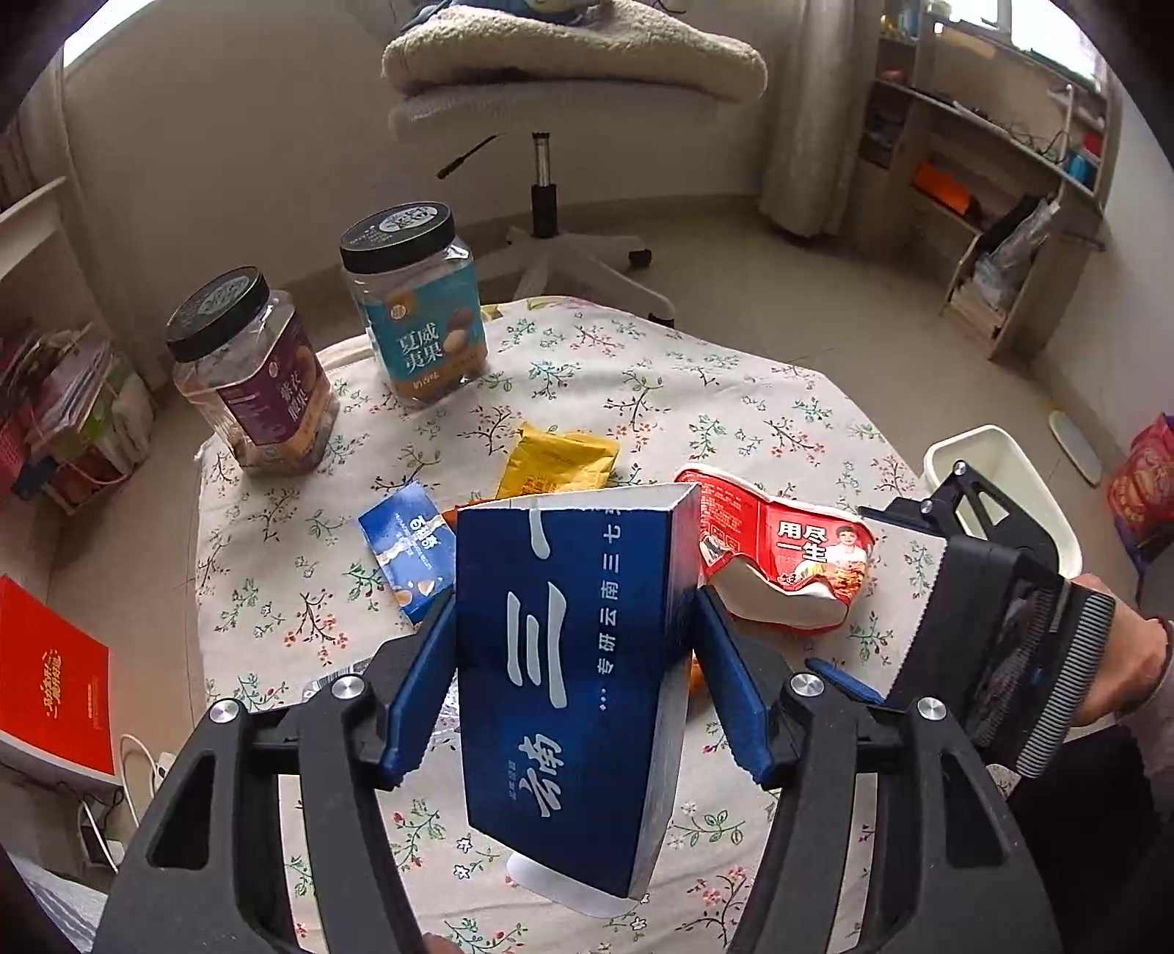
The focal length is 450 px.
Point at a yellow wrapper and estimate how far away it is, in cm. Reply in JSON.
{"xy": [544, 461], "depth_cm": 32.3}
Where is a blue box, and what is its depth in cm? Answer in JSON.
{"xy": [577, 591], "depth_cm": 9.3}
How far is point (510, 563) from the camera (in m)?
0.101
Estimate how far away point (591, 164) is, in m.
1.067
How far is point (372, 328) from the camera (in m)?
0.309
